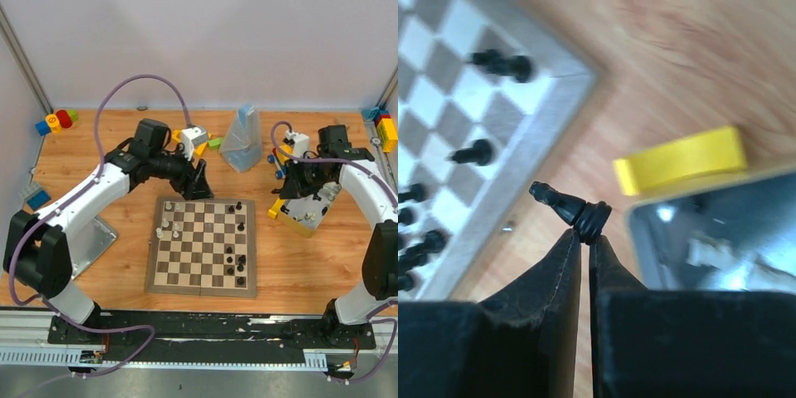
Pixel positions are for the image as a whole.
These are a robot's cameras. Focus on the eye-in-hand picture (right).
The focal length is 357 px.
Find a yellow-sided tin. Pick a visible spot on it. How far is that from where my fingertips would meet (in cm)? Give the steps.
Where the fingertips would meet: at (585, 240), depth ≈ 14.9 cm
Yellow-sided tin: at (680, 157), depth ≈ 22.9 cm
Ahead = object depth - fingertip depth = 22.9 - 14.9 = 8.0 cm
Right of the fingertips ≈ 5.7 cm
Down from the fingertips ≈ -4.3 cm
Straight-line distance = √(ahead² + right² + down²) = √(8.0² + 5.7² + (-4.3)²) = 10.7 cm
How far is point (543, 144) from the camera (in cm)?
24.4
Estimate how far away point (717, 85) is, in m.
0.22
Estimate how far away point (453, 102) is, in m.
0.26
